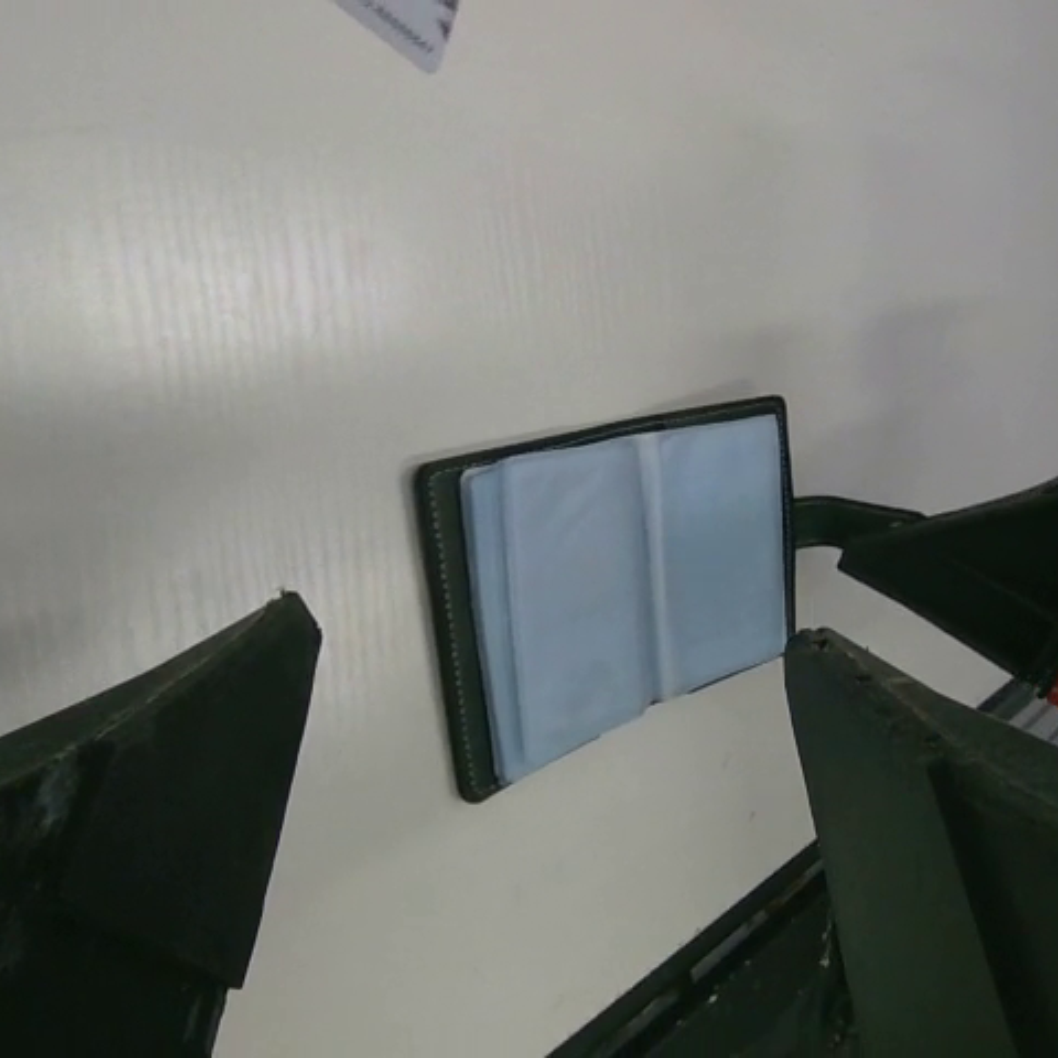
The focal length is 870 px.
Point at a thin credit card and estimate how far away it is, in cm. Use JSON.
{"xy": [415, 38], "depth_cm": 22.5}
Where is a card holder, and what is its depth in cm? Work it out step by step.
Pixel: (607, 563)
Edges: (593, 430), (640, 713)
Apparent size = √((640 - 593)² + (713 - 430)²) = 287 px
Actual size ≈ 10.0 cm
Distance = focal length · actual size / apparent size = 870 · 10.0 / 287 = 30.3 cm
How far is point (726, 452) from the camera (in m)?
0.319
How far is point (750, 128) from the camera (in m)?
0.326
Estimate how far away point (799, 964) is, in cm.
41.5
